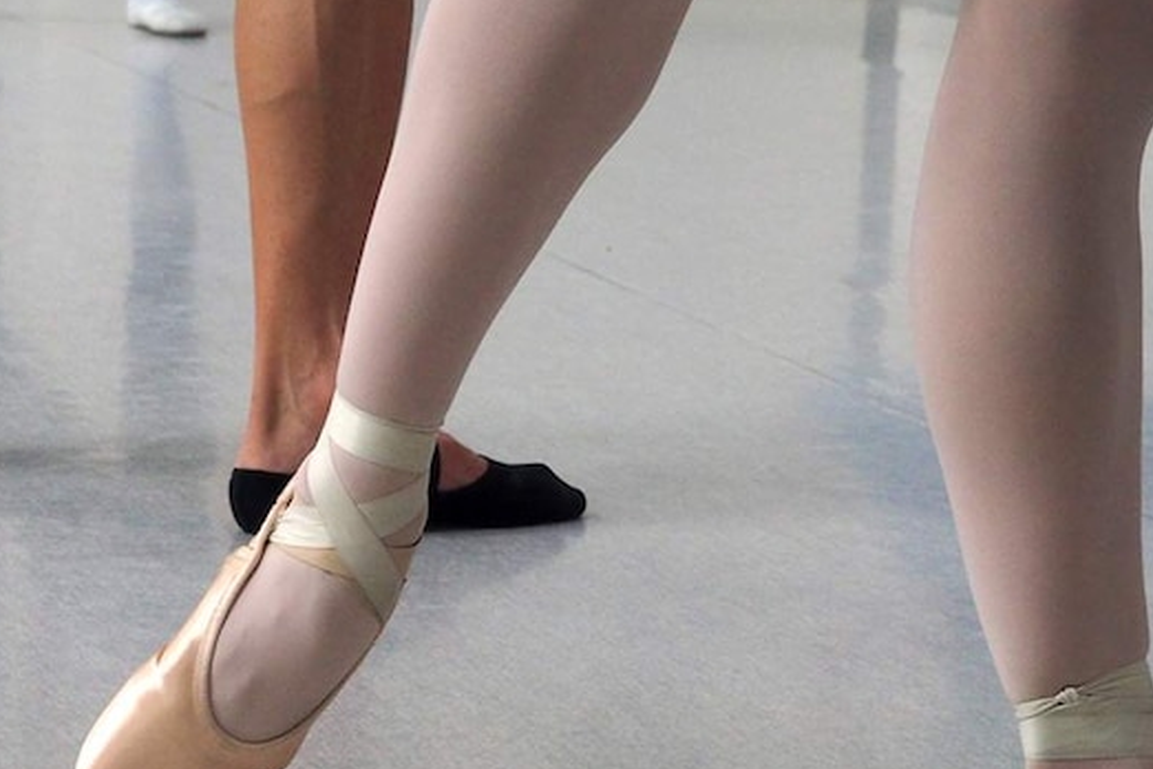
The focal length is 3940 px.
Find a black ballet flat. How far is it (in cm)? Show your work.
Location: (445, 507)
Opposite edges: (228, 493), (582, 498)
Apparent size = √((582 − 228)² + (498 − 493)²) = 354 px
Actual size ≈ 21.7 cm
Distance = focal length × actual size ÷ apparent size = 3940 × 21.7 ÷ 354 = 241.5 cm
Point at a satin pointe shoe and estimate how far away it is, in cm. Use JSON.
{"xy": [173, 686], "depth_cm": 188.1}
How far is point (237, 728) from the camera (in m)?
1.882
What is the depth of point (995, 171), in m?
1.768
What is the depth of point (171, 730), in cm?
187.8
